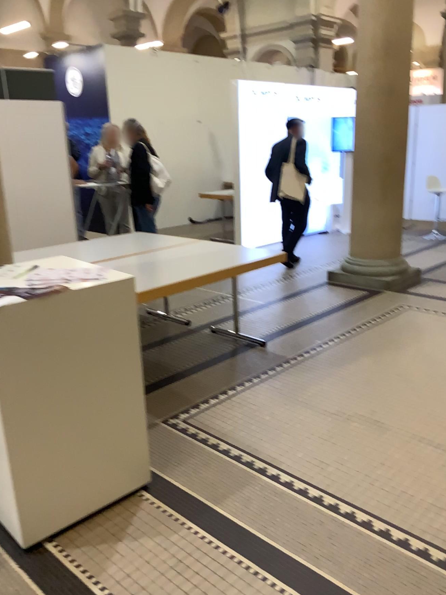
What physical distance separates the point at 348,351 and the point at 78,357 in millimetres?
2368

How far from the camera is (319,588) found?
1.90 meters

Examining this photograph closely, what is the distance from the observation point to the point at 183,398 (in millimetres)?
3394

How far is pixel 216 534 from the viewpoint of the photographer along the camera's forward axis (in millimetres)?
2181

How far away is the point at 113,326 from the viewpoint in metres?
2.22

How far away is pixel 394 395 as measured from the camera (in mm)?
3265

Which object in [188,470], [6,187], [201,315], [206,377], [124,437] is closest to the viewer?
[124,437]

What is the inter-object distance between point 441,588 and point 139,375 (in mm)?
1389

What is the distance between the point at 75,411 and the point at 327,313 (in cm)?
307

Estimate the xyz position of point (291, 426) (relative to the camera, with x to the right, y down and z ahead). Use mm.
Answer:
(373, 702, 2963)

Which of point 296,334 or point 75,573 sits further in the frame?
point 296,334

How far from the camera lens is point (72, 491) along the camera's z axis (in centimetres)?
223

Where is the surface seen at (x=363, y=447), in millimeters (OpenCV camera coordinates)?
(707, 752, 2733)

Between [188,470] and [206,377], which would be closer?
[188,470]

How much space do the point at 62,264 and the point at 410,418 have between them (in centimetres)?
200

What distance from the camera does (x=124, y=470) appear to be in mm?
2396

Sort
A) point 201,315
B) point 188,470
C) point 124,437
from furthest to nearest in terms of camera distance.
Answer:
point 201,315 → point 188,470 → point 124,437

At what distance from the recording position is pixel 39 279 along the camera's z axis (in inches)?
87.1

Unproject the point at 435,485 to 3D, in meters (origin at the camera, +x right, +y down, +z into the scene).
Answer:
(0.95, 0.84, 2.41)

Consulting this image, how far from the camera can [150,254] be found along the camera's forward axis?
3.72 metres

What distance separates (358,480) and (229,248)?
1.93m

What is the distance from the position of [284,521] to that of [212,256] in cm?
191
